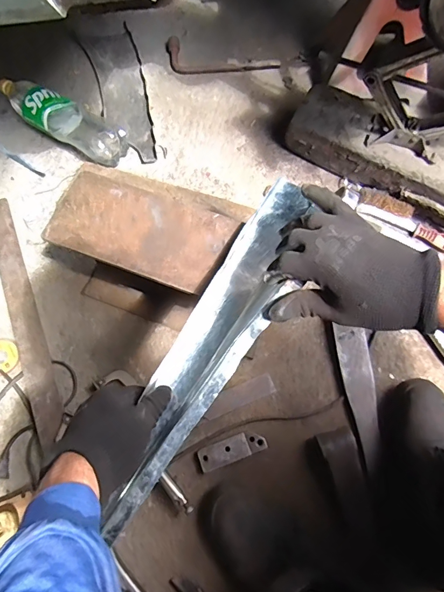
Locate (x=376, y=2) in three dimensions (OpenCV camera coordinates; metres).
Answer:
(0.312, -0.591, 0.809)

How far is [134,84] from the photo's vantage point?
0.99m

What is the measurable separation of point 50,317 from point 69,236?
0.29 meters

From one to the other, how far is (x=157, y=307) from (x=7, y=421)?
0.33m

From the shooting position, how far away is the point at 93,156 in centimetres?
87.6

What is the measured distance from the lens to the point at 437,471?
59.9 centimetres

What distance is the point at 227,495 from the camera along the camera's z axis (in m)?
0.63

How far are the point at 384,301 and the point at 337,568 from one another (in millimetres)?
407

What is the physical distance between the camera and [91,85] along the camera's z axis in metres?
0.98

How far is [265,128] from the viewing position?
0.94 meters

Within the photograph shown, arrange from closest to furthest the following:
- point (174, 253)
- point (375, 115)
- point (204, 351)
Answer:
point (204, 351), point (174, 253), point (375, 115)

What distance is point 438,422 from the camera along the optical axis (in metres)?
0.65

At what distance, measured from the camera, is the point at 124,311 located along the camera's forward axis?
785 millimetres

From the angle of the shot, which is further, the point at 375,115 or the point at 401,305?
the point at 375,115

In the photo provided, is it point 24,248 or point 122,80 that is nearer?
point 24,248

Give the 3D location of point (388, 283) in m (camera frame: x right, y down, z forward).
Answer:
(0.144, -0.011, 0.346)

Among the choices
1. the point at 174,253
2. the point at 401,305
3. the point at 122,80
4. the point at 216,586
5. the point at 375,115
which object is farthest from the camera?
the point at 122,80

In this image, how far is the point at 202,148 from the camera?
0.92 meters

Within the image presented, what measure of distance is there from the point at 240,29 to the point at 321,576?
3.964ft

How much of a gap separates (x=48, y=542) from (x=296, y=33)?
1.20 meters

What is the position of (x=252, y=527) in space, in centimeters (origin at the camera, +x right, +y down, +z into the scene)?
(4.3, 32.4, 56.3)

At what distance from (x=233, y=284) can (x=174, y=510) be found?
401 millimetres
